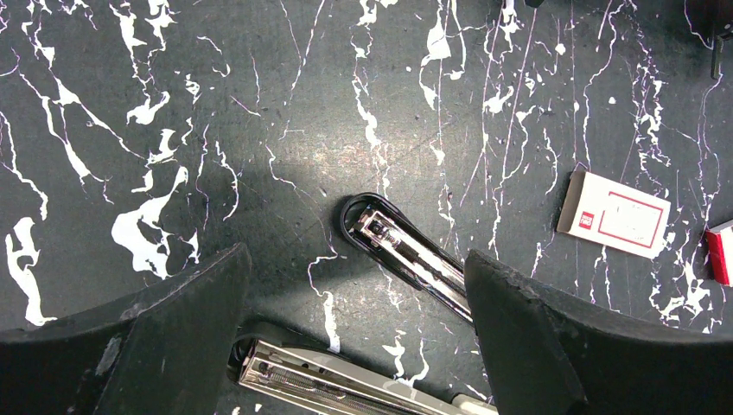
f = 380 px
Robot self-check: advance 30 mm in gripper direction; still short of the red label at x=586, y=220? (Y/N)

Y

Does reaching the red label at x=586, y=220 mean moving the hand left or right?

I'm going with right.

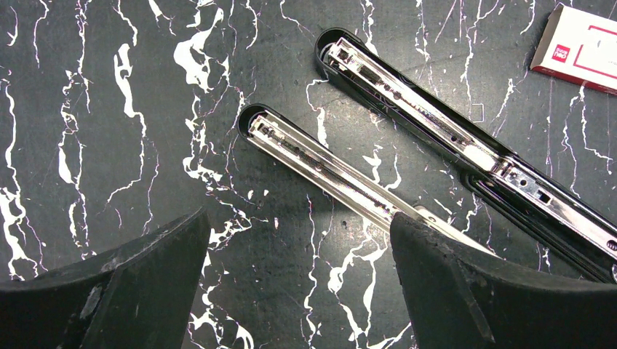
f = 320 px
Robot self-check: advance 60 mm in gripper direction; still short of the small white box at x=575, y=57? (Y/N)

Y

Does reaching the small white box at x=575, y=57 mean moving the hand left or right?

I'm going with right.

